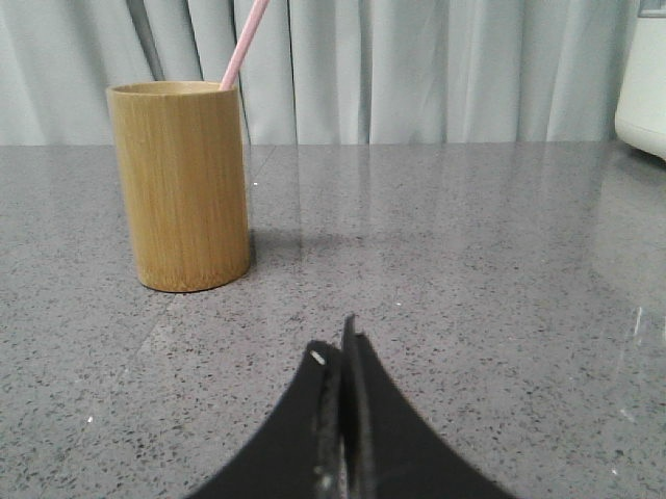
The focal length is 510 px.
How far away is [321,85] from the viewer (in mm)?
735

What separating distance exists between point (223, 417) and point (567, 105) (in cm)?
66.7

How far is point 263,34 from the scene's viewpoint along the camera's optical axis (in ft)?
2.325

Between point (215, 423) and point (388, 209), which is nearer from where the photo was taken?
point (215, 423)

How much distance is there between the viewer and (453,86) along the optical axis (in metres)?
0.725

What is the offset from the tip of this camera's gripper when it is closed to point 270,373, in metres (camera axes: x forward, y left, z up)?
(0.150, 0.034, -0.039)

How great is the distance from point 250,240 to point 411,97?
40.7 cm

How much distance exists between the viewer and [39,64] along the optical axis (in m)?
0.737

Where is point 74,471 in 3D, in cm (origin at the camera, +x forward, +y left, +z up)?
(21.1, 10.4, -9.6)

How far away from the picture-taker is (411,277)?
36.3 cm

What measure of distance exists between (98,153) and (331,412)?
0.746 metres

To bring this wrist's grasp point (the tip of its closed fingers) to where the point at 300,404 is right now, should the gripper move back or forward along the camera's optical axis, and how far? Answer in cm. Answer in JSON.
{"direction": "back", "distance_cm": 3.2}

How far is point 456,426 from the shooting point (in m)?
0.229

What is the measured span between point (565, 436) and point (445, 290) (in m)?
0.134

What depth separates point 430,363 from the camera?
0.271 m

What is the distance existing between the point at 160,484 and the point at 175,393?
55mm

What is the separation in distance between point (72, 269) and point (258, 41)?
0.450 metres

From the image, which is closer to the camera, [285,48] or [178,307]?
[178,307]

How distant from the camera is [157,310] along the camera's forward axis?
32.7cm

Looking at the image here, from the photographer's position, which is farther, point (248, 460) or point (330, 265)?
point (330, 265)

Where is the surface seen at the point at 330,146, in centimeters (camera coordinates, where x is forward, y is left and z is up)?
(76.1, -0.1, 13.6)

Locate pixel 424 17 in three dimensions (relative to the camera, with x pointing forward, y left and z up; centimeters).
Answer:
(68.7, -12.6, 29.3)

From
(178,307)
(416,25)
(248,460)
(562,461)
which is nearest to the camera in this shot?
(248,460)

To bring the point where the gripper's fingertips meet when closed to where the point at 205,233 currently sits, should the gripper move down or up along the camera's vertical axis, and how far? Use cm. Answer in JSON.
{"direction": "up", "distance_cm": 3.5}

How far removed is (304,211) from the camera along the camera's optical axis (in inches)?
19.49

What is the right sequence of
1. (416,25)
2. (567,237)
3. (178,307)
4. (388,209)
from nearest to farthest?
(178,307) < (567,237) < (388,209) < (416,25)

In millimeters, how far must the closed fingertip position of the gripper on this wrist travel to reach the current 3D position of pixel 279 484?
54
